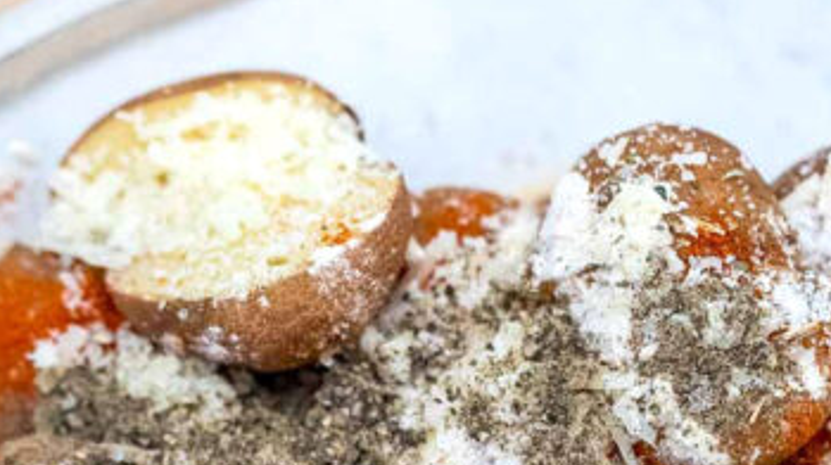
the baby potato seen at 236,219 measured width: 0.033m
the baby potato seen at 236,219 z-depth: 0.357m
